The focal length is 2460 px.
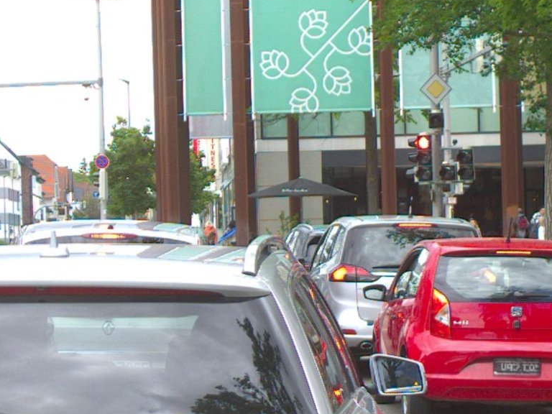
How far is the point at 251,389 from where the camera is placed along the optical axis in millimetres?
5624

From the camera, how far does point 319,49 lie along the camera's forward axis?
7334 centimetres

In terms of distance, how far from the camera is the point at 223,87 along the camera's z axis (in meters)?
73.2

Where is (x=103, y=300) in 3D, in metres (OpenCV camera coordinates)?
(-0.42, 0.23, 5.95)

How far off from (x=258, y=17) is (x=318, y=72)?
2394mm

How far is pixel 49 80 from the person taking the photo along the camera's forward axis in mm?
73257

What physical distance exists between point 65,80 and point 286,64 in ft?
21.7

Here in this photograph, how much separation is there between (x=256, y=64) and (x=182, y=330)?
67389 mm

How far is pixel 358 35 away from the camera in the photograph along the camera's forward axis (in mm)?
73390

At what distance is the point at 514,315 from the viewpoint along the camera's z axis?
737 inches

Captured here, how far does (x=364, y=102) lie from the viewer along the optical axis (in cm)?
7336

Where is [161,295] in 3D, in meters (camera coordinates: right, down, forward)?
(-0.28, 0.22, 5.98)

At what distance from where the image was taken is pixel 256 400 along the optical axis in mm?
5692

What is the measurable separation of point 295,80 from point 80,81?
21.0ft

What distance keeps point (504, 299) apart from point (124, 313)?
13.0 m

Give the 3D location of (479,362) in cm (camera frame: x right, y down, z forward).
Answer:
(153, 116, 1863)

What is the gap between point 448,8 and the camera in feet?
114
